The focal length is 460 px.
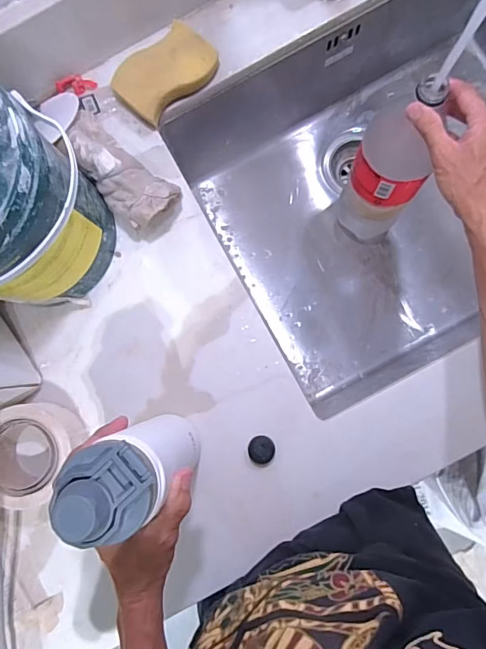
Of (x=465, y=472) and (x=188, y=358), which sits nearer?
(x=188, y=358)

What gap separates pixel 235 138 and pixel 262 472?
522 millimetres

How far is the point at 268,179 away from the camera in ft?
2.49

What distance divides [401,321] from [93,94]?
54.2cm

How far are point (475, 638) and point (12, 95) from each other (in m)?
0.47

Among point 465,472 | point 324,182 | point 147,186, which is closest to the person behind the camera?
point 147,186

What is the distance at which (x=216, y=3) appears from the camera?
1.859 feet

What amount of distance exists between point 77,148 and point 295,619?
1.599 feet

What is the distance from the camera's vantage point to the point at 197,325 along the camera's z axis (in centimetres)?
52.5

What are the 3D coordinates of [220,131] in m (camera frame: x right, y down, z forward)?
(-0.036, -0.310, 0.736)

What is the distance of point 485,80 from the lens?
760 mm

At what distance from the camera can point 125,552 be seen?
0.37 m

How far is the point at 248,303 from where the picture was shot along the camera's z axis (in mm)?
525

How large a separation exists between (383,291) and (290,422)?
317 mm

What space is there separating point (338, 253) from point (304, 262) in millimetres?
55

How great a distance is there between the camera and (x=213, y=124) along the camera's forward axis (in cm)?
73.0

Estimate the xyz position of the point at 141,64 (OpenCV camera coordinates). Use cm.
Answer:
(-11.8, -30.3, 53.2)

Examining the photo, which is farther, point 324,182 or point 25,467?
point 324,182

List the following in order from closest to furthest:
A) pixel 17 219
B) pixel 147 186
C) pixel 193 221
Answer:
pixel 17 219
pixel 147 186
pixel 193 221

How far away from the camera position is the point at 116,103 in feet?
1.85

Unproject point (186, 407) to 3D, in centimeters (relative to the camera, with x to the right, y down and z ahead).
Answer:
(-6.4, 9.3, 51.6)

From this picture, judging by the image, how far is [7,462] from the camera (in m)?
0.50

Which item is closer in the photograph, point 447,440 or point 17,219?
point 17,219
